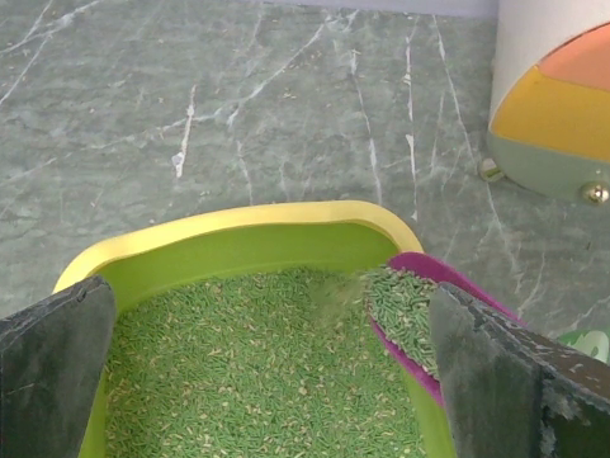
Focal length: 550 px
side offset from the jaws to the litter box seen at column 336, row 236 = 3.6 cm right.
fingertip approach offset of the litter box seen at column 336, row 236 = 16.5 cm.
